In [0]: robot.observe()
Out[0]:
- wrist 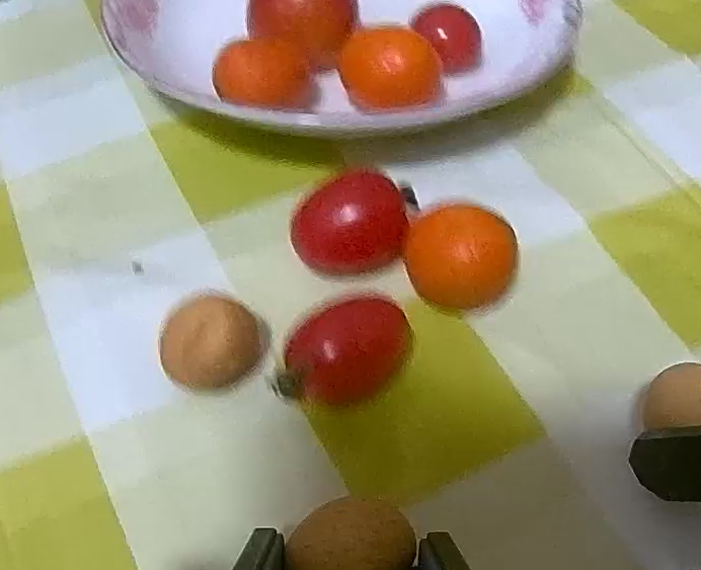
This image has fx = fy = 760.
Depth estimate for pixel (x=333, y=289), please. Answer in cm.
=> 22.8 cm
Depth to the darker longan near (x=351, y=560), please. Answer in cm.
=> 13.8 cm
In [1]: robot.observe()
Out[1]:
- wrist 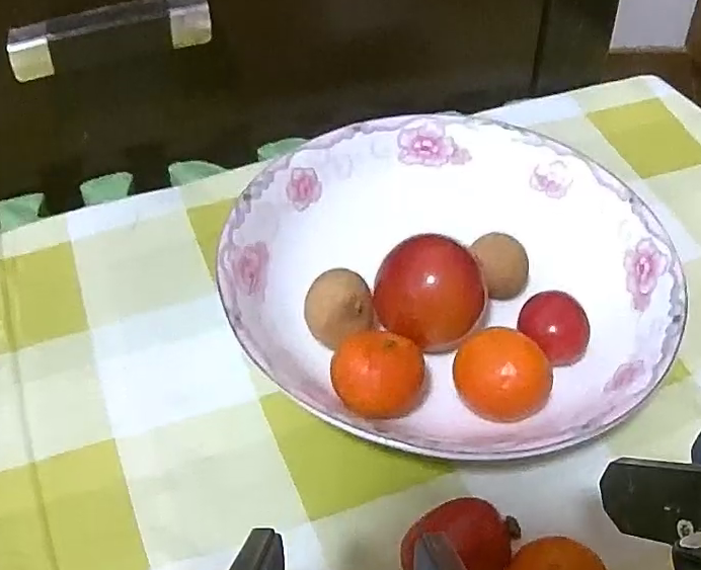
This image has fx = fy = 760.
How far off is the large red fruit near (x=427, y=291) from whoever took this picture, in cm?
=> 26.9 cm
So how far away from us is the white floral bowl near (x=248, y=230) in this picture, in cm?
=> 30.7 cm
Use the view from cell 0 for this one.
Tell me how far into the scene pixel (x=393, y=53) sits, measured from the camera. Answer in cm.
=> 24.7 cm
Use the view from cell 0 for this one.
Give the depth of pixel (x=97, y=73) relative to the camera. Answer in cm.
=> 29.6 cm
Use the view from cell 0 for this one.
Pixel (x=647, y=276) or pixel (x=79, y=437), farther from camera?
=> Pixel (x=647, y=276)
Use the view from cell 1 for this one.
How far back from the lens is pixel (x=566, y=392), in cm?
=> 27.5 cm
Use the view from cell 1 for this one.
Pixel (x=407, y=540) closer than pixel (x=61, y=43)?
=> Yes
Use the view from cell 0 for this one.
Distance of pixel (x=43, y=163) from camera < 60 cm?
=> Yes
